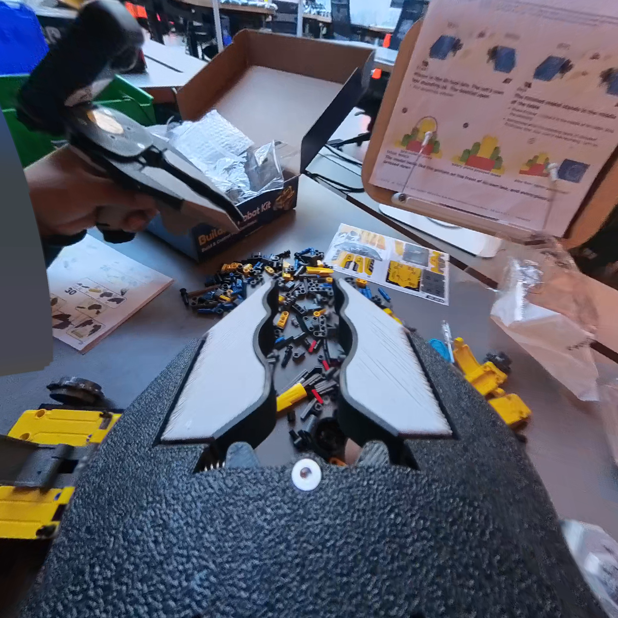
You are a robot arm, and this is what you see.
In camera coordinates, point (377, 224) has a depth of 48 centimetres.
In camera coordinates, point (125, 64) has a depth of 21 centimetres.
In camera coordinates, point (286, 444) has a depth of 23 centimetres.
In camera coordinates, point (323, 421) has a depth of 23 centimetres.
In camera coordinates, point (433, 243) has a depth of 46 centimetres.
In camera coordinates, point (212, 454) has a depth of 6 centimetres.
